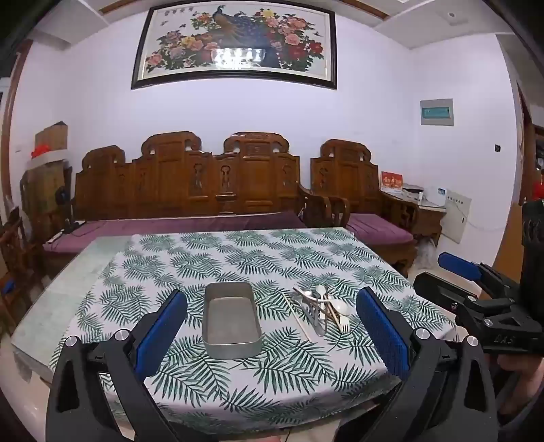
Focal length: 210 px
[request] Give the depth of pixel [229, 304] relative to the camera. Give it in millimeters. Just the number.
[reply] 527
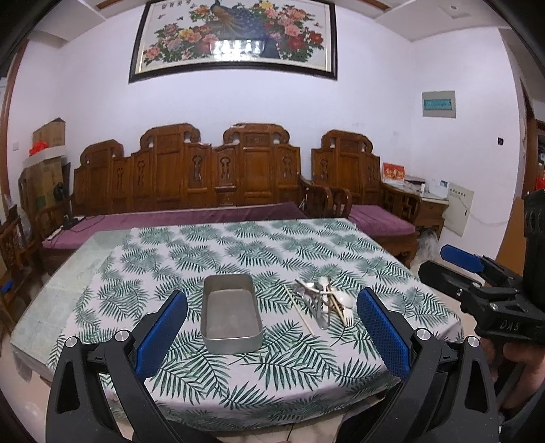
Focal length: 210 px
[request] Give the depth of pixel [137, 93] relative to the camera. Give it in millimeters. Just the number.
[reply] 1200
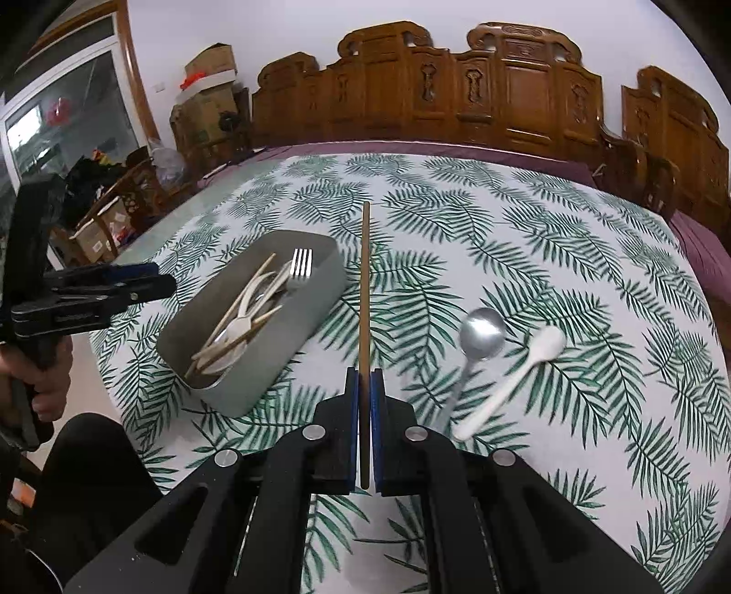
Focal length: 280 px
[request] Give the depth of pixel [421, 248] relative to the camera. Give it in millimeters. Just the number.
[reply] 350
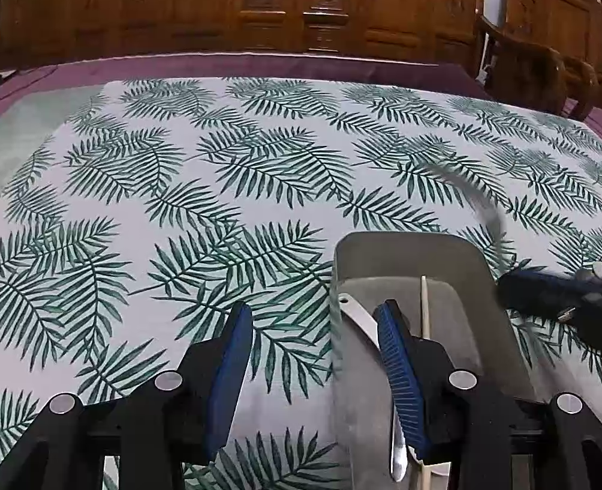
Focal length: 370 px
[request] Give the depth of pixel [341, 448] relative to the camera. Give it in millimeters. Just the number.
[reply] 214
